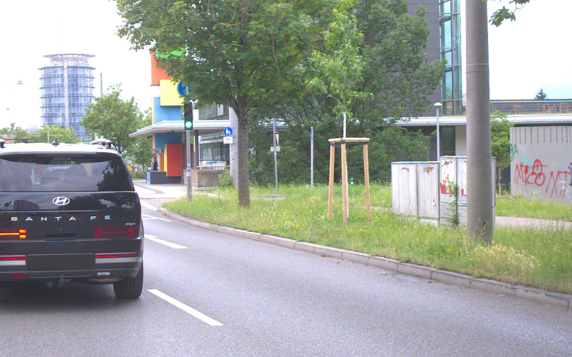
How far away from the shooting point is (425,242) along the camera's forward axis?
15656 millimetres

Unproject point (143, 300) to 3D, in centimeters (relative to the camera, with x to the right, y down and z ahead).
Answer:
(-149, 127, 1116)

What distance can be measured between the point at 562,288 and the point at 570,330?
1765mm

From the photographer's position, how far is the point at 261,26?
24.9m

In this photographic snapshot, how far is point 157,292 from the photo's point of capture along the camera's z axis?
1209 centimetres

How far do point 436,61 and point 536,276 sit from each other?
140 ft

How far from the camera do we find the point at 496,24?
51.5ft

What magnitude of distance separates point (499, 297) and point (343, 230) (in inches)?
276

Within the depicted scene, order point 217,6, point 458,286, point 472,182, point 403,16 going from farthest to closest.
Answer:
point 403,16
point 217,6
point 472,182
point 458,286

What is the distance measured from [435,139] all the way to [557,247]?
3848 cm

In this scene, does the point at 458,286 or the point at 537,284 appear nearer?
the point at 537,284

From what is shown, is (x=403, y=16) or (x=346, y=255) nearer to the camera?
(x=346, y=255)

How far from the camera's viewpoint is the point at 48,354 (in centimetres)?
842

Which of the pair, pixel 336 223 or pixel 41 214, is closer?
pixel 41 214

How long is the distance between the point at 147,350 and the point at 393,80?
133ft

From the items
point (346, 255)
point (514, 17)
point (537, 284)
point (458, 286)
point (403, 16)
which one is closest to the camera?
point (537, 284)

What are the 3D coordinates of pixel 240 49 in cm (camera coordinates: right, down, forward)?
(-107, -302, 2524)

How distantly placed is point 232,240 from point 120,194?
10278 millimetres

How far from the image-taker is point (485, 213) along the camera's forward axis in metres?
15.8

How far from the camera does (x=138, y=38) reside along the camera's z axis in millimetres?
29163

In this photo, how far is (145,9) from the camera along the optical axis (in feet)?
92.9

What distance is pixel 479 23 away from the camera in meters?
15.7

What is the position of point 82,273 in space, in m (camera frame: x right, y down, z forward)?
(-1.93, 0.90, 10.18)
